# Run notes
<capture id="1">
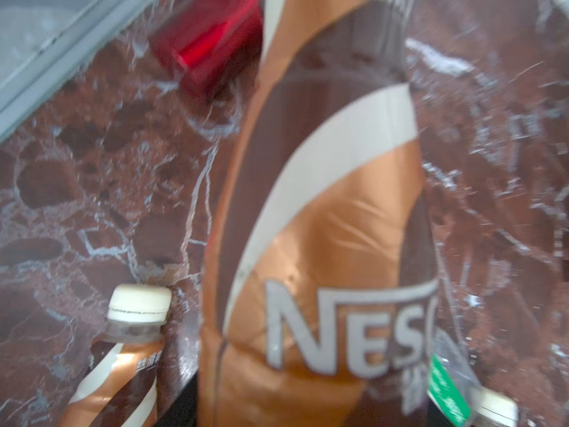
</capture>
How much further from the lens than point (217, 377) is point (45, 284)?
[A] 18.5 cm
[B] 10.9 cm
B
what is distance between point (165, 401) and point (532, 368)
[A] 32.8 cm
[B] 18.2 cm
A
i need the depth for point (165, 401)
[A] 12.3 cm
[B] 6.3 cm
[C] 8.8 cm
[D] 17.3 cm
D
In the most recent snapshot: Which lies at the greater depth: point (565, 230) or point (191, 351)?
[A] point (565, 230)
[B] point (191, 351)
A
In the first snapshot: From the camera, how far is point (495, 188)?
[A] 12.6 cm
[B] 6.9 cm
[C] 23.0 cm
C
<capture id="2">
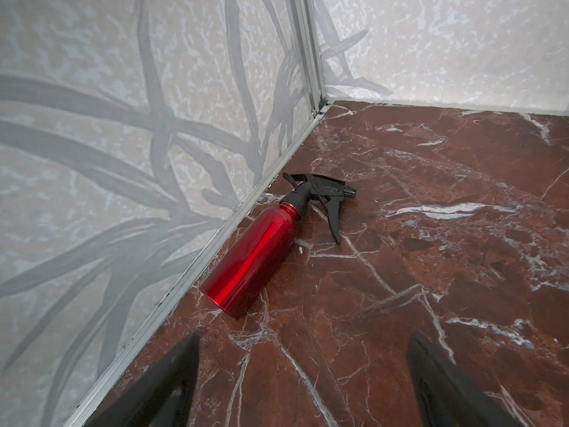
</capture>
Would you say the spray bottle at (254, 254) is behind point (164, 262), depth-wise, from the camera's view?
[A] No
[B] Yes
A
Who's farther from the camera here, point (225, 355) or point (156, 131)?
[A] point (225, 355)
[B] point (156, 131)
B
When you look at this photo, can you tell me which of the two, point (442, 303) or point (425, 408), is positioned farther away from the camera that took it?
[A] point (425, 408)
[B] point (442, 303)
B
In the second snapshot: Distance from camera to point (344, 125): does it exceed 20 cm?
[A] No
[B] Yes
B
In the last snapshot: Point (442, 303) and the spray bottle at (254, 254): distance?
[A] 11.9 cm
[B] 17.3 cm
B
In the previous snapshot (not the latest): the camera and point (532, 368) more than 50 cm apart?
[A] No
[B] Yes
A
